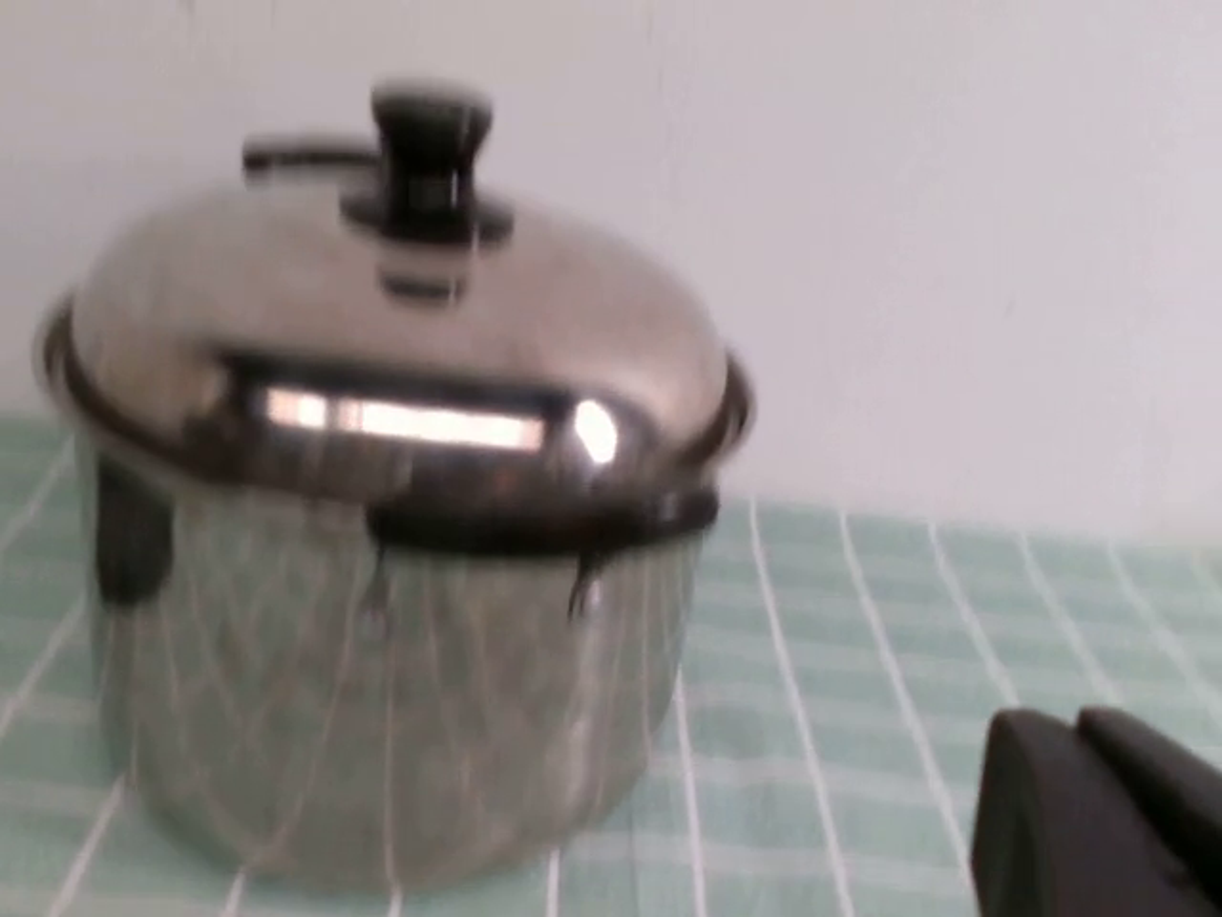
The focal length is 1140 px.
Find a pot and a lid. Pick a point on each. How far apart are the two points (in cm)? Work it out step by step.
Pot: pixel (405, 428), depth ≈ 29.8 cm
Lid: pixel (346, 325), depth ≈ 31.4 cm
Offset across the image ≈ 3.5 cm
Depth offset = 31.4 − 29.8 = 1.6 cm
Total distance = √(offset across the image² + depth offset²) = √(3.5² + 1.6²) = 3.8 cm
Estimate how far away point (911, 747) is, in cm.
45.3
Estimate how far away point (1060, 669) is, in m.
0.52
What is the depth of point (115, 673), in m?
0.37
